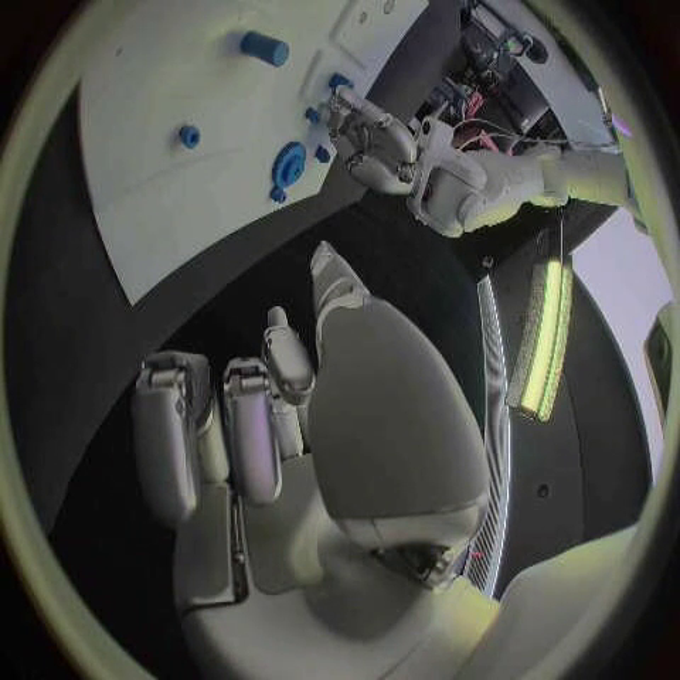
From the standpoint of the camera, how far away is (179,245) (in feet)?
0.547

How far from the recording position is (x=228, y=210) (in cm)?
20.6

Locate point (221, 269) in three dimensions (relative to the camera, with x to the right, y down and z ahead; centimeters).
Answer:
(-19.6, -9.6, 28.8)

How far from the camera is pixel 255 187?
8.64 inches

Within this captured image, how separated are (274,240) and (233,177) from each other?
0.219 m

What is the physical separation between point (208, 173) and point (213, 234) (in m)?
0.081

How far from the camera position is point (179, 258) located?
0.586 feet

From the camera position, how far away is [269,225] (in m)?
0.332

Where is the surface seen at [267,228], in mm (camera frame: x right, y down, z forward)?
(-132, -172, 334)

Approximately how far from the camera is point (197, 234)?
0.183 meters

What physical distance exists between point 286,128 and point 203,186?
0.394 ft

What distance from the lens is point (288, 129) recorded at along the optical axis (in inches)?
7.21

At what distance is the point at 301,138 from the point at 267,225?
5.86 inches

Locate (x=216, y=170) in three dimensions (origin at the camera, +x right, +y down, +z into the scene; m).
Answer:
(-0.123, -0.140, 0.145)

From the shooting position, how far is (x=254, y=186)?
21.4 centimetres

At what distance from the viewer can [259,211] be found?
0.878 ft
